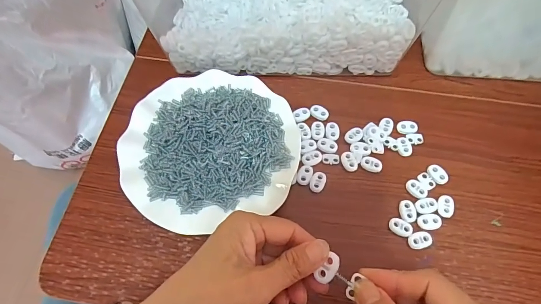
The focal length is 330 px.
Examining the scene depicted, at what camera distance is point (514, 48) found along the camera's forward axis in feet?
1.367

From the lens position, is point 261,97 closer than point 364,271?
No

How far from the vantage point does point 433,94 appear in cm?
39.5

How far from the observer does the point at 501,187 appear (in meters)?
0.347

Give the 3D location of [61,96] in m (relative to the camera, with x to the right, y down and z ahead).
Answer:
(-0.448, -0.120, 0.700)

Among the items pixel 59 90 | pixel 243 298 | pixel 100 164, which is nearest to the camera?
pixel 243 298

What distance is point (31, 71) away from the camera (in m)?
0.641

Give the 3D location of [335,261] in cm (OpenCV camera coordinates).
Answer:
(4.6, 7.7, 23.1)

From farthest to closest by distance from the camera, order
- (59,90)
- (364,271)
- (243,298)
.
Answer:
(59,90), (364,271), (243,298)

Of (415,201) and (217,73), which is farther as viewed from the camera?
(217,73)

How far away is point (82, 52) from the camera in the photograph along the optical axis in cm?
75.2

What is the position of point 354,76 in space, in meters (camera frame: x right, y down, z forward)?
(0.105, -0.094, 0.409)

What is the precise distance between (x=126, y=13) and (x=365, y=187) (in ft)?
2.518

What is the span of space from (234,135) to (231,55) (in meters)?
0.100

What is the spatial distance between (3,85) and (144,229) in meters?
0.513

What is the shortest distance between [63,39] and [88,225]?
0.556 m

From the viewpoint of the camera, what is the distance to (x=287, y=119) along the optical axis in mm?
360

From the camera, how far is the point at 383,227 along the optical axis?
0.327 meters

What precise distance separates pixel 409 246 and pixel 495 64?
263 millimetres

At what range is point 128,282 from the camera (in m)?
0.312

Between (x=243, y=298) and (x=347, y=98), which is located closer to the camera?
(x=243, y=298)

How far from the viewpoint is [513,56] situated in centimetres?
41.2
